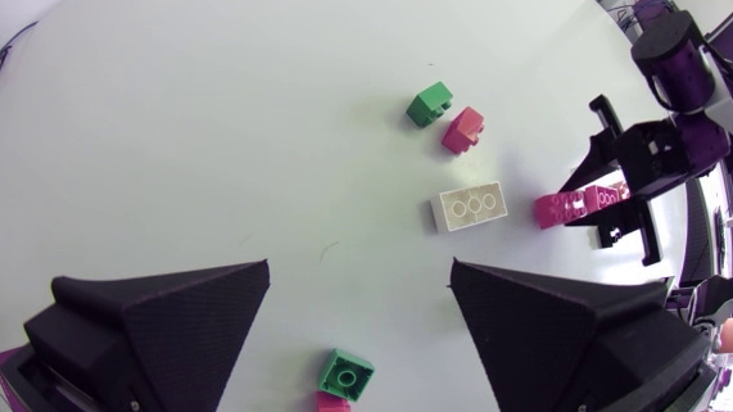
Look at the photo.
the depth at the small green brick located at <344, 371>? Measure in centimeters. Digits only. 18.4
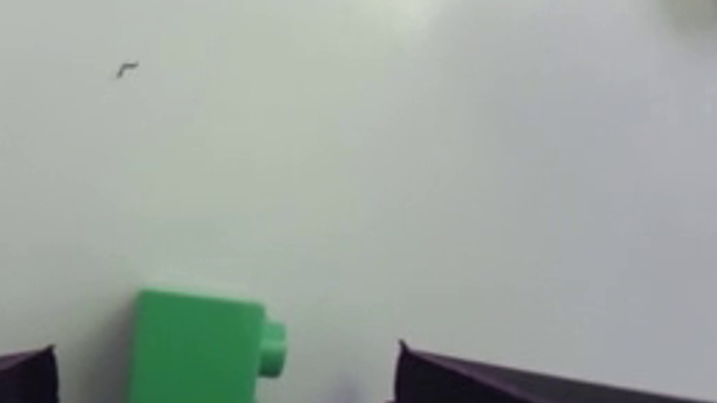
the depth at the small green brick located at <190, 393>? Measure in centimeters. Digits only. 8.8
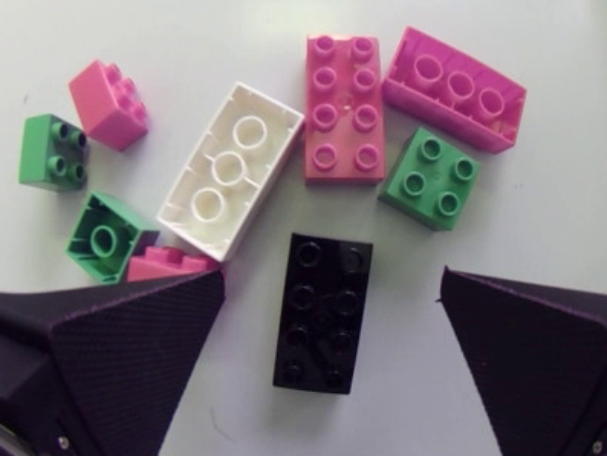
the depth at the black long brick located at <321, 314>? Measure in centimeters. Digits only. 12.7
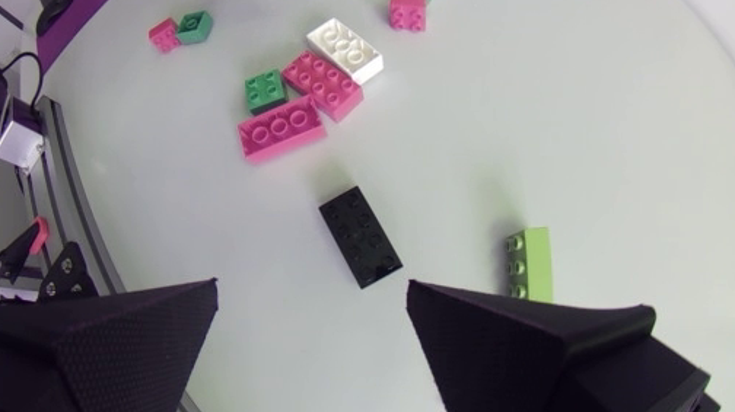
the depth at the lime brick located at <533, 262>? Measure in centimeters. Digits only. 19.3
